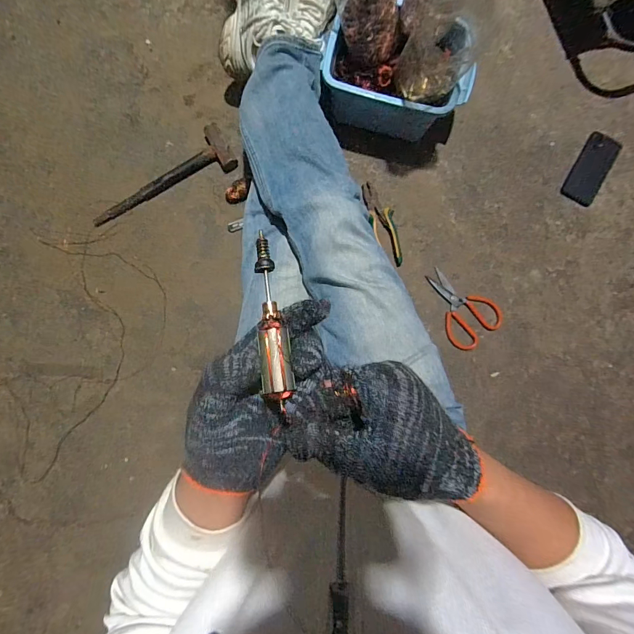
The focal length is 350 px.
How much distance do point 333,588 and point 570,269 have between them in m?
0.823

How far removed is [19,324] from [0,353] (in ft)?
0.267

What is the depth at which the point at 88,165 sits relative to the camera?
0.810 metres

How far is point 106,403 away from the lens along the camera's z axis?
2.711 ft

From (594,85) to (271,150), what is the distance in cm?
73.7

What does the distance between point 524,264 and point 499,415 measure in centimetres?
35.0

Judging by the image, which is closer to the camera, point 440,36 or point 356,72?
point 440,36

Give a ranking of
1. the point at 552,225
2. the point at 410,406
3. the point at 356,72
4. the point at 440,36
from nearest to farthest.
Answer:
the point at 410,406
the point at 440,36
the point at 356,72
the point at 552,225

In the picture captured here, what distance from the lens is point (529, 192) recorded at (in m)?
0.776

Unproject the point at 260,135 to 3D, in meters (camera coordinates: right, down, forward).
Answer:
(-0.102, -0.330, 0.629)

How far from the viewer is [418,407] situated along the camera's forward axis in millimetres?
213

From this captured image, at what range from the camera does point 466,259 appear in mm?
791

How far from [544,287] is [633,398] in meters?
0.330

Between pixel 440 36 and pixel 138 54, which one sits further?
pixel 138 54

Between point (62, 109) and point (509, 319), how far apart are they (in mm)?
1151

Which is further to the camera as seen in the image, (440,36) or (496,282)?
(496,282)

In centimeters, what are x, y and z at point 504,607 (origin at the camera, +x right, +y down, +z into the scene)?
(11.2, 17.3, 21.5)

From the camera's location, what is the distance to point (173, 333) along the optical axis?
824 mm

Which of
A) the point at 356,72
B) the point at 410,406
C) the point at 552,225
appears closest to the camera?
the point at 410,406

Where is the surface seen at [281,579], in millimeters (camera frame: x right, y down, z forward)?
(-24, 176, 239)

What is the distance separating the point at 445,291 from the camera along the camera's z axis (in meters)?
0.800

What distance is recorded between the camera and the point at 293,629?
212 millimetres

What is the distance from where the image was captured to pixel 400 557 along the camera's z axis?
24.9cm
